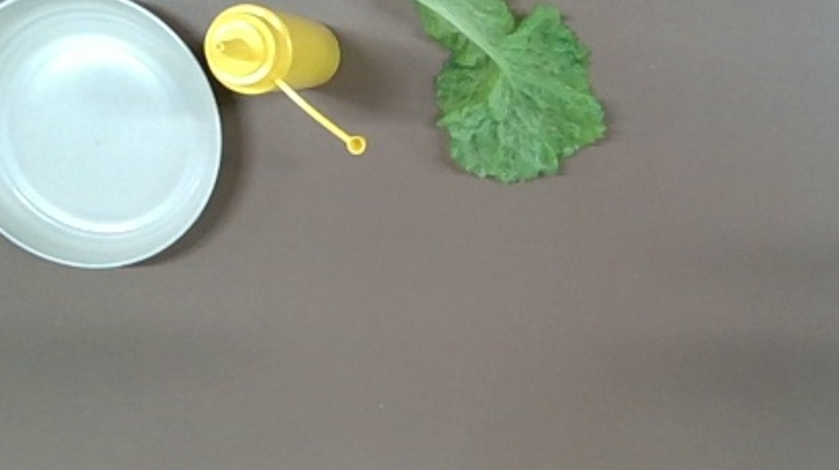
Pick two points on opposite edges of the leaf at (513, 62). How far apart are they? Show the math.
Physical span ≈ 10.4 cm
Edges: (437, 87), (579, 42)
Span in pixels = √((579 - 437)² + (87 - 42)²) = 149 px
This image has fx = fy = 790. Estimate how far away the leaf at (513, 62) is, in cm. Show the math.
Distance from the camera = focal length × physical span / span in pixels = 790 × 10.4 / 149 = 55.1 cm
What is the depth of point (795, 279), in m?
0.585
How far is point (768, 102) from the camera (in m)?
0.559
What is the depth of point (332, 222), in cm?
58.4
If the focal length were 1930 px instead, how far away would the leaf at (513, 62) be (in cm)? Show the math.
Distance from the camera = focal length × physical span / span in pixels = 1930 × 10.4 / 149 = 134.7 cm
